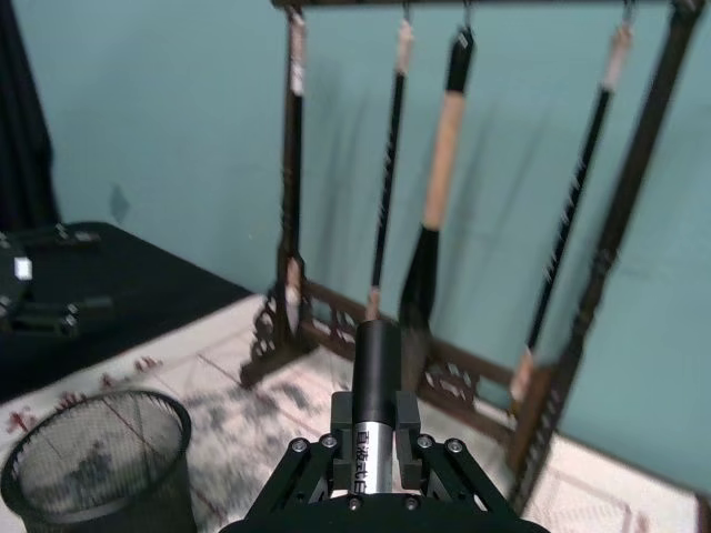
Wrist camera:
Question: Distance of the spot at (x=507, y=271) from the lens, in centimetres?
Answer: 39.4 centimetres

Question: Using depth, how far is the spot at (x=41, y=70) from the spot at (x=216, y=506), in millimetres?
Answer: 840 millimetres

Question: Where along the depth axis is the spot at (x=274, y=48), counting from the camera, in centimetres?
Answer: 47.0 centimetres

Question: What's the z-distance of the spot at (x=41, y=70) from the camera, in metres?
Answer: 0.776 metres

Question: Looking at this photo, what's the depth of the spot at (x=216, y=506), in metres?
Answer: 0.306 metres

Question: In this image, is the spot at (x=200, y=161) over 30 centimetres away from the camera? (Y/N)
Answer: Y

